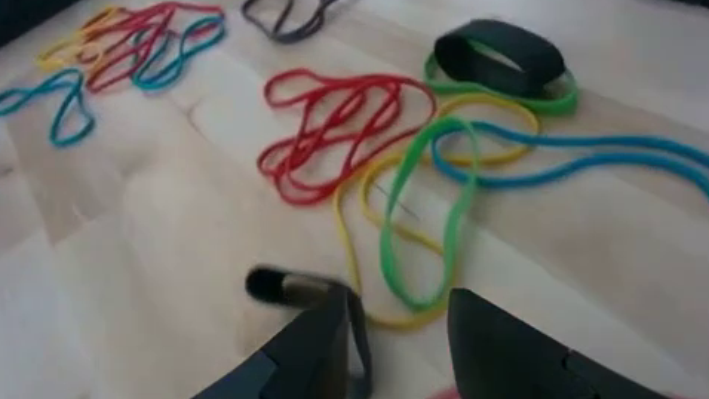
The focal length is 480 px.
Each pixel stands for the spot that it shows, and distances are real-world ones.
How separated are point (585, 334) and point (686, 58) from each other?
124 millimetres

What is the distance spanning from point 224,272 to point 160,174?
79 millimetres

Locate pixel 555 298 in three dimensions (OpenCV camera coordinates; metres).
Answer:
(0.059, 0.029, 0.139)

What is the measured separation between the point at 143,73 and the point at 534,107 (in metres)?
0.240

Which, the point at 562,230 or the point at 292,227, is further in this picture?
the point at 292,227

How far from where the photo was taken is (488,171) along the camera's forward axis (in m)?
0.177

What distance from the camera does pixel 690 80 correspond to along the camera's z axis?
17.7 centimetres

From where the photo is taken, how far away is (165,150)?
246mm

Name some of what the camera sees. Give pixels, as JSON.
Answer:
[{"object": "thin dark band", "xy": [304, 298]}, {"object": "wide black band", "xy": [497, 55]}]

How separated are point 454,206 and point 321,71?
120 mm

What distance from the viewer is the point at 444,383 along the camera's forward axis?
133 mm

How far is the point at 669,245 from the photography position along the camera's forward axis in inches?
5.51

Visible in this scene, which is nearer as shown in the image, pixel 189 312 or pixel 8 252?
pixel 189 312

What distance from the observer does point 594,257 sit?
5.68 inches

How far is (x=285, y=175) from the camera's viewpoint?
207 mm

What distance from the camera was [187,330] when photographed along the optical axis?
170mm

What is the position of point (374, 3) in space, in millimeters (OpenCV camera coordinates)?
(12, -112, 281)

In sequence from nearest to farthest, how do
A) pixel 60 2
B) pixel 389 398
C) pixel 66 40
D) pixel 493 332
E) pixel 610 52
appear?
pixel 493 332 → pixel 389 398 → pixel 610 52 → pixel 66 40 → pixel 60 2
